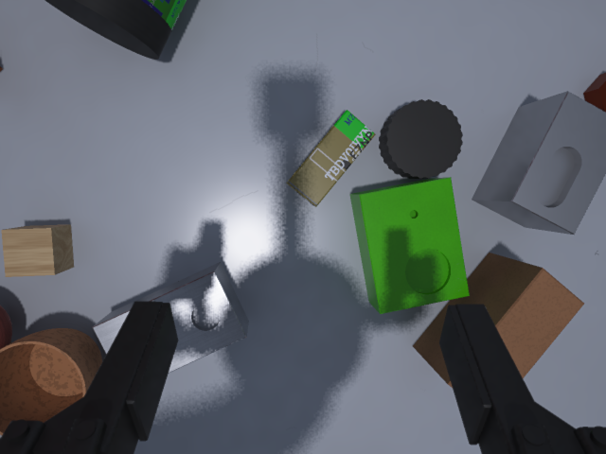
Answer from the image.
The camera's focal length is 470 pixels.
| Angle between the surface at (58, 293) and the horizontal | 0° |
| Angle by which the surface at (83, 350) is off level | 85° |
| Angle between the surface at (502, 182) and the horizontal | 90° |
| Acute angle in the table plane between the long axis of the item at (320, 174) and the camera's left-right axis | 51° |
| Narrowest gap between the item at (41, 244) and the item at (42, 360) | 3 cm |
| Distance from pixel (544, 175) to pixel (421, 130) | 7 cm |
